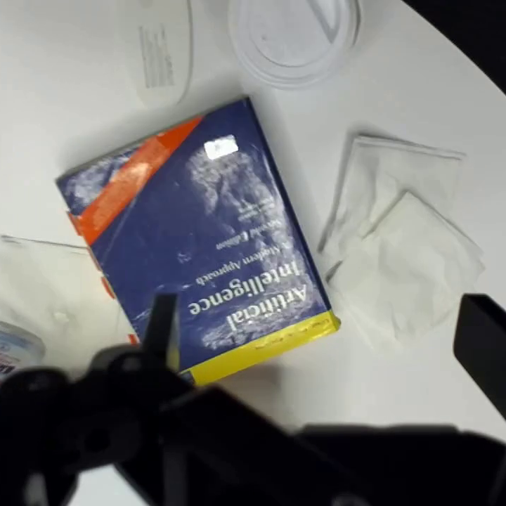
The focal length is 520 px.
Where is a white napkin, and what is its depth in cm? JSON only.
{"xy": [410, 268], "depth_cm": 50.5}
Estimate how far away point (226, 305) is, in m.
0.477
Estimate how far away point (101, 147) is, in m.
0.481
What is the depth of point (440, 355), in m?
0.534
